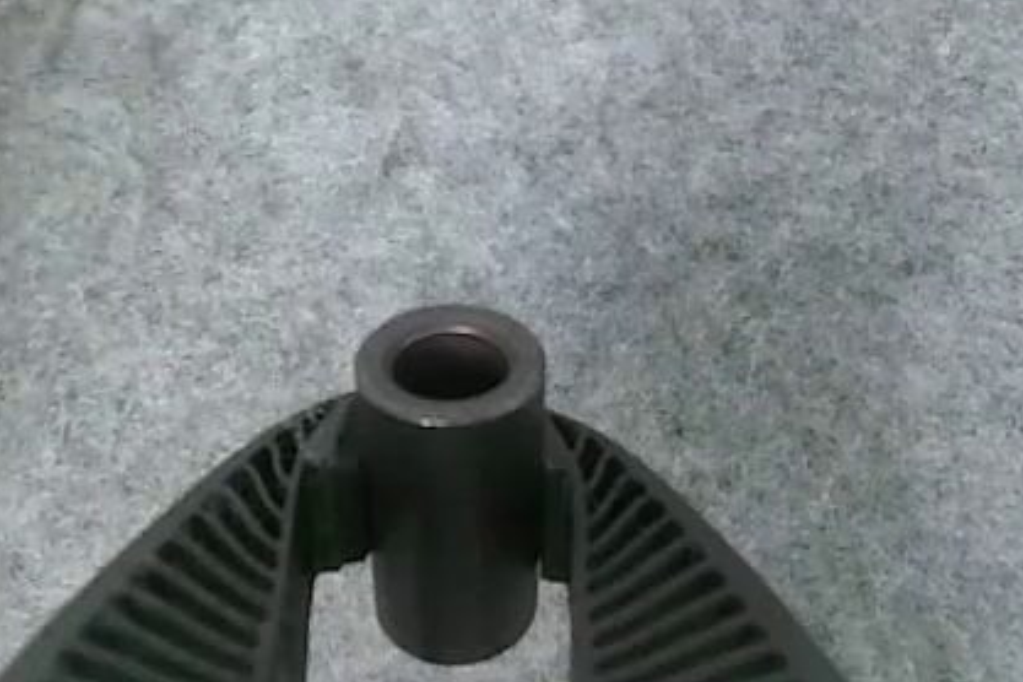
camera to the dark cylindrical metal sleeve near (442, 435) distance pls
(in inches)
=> Roughly 4.3 inches from the viewpoint.
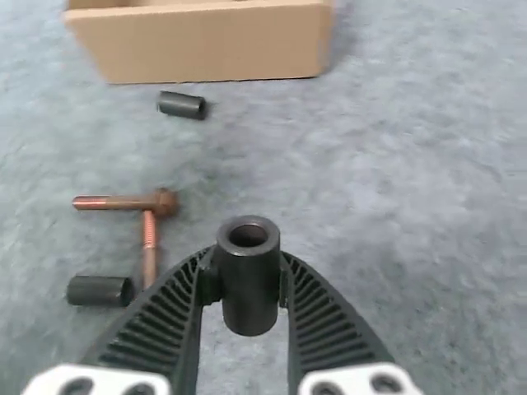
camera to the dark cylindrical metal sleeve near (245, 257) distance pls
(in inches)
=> Roughly 4.2 inches from the viewpoint.
